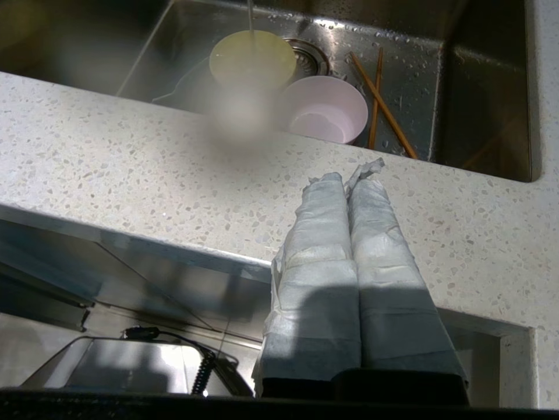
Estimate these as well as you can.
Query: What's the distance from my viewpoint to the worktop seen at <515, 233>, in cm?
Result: ~22.2 centimeters
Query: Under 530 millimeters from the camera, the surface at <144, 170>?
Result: yes
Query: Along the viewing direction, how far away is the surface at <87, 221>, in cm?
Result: ~24.3 centimeters
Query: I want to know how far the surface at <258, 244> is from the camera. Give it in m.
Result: ~0.228 meters
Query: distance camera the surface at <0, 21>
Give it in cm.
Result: ~40.3 centimeters
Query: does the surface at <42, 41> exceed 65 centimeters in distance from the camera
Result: no
